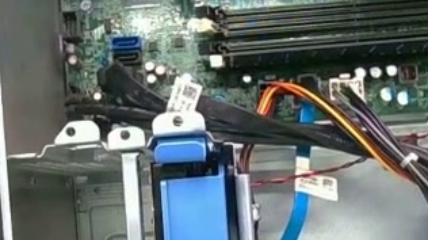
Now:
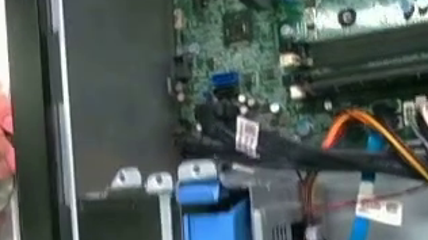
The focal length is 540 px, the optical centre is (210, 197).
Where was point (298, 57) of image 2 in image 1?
[216, 24]
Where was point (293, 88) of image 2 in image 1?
[213, 57]
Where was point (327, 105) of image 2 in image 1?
[246, 78]
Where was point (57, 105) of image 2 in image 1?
out of view
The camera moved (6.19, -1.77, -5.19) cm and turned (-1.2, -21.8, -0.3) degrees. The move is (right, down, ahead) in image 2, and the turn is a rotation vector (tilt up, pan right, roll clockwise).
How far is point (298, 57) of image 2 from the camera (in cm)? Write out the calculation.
Same point in image 1: (216, 24)
Lens distortion: small
Corrected for the turn = (216, 24) rotated by (1.2, 21.8, 0.3) degrees = (435, -3)
Disparity in x = 435 - 298 = 137 px
Pixels from centre = 435 - 210 = 225 px
Depth = (focal length × move right - pixels from centre × move ahead) / disparity = (540 × 6.19 - 225 × (-5.19)) / 137 = (3342.6 - (-1167.75)) / 137 = 4510.35 / 137 = 32.9 cm
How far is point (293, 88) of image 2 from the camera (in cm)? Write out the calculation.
Same point in image 1: (213, 57)
Lens distortion: small
Corrected for the turn = (213, 57) rotated by (1.2, 21.8, 0.3) degrees = (431, 34)
Disparity in x = 431 - 293 = 138 px
Pixels from centre = 431 - 210 = 221 px
Depth = (focal length × move right - pixels from centre × move ahead) / disparity = (540 × 6.19 - 221 × (-5.19)) / 138 = (3342.6 - (-1146.99)) / 138 = 4489.59 / 138 = 32.5 cm
